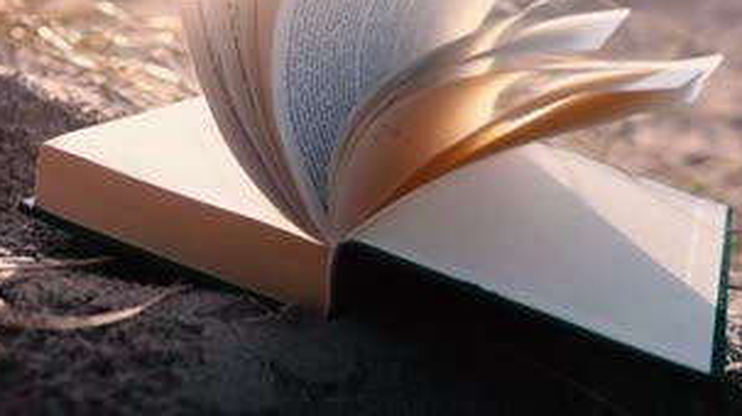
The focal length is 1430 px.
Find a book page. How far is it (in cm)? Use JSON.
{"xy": [488, 126], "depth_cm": 51.9}
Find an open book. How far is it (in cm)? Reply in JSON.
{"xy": [402, 130], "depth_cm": 52.3}
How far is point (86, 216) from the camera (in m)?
0.571
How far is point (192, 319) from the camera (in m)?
0.522
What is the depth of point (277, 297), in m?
0.534
